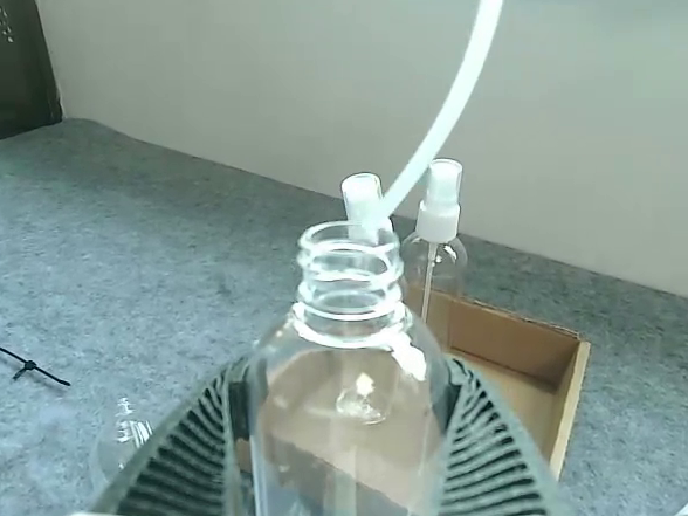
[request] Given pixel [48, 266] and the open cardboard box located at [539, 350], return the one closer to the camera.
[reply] The open cardboard box located at [539, 350]
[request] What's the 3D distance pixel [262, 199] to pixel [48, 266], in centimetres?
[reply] 20.2 cm
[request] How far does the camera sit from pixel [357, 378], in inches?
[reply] 4.2 in
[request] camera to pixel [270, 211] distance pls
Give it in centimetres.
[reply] 52.5 cm
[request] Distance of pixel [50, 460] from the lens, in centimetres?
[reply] 28.0 cm
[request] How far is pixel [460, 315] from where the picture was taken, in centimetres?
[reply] 34.2 cm
